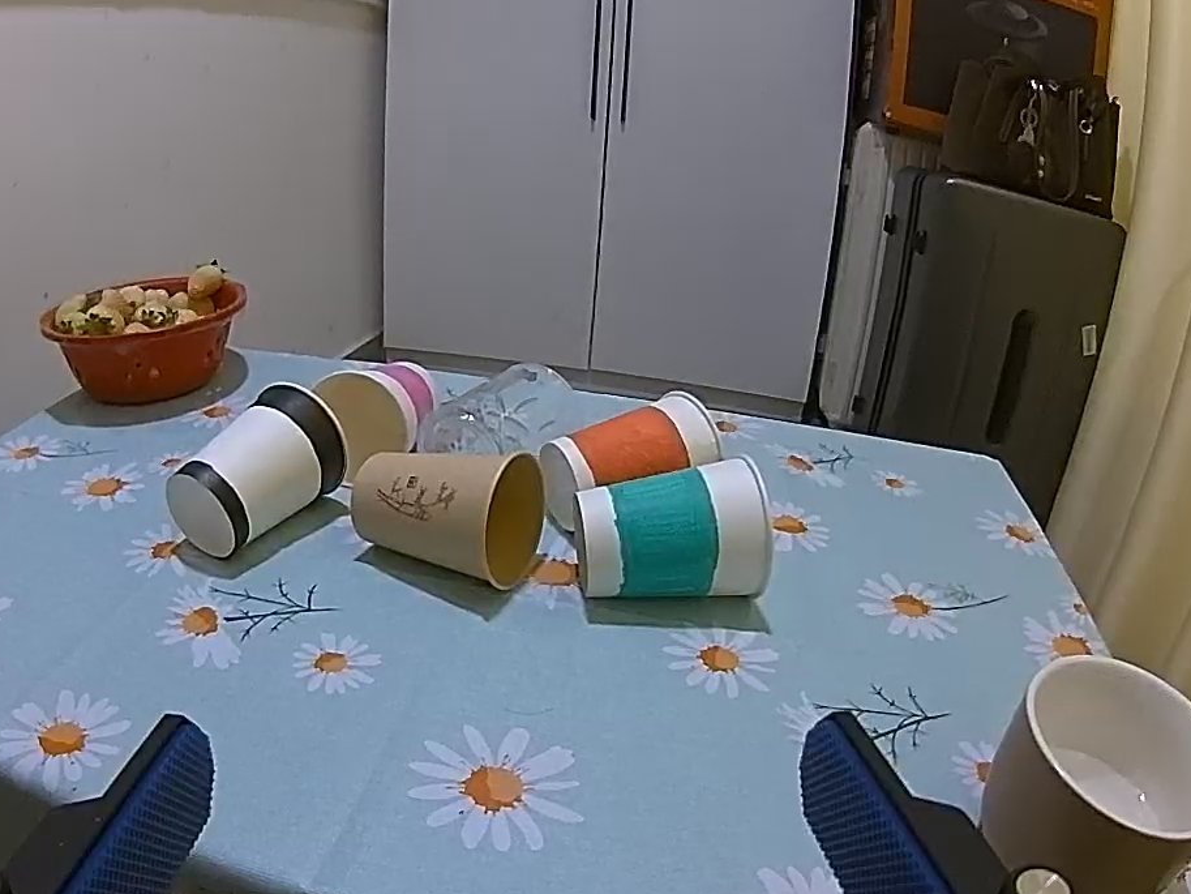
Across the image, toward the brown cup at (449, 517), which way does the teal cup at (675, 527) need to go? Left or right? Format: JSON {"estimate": "left"}
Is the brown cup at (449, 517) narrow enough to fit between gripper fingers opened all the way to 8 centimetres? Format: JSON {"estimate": true}
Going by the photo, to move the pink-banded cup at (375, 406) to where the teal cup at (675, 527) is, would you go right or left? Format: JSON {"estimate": "right"}
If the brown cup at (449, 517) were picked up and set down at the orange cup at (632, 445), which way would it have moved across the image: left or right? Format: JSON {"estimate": "right"}
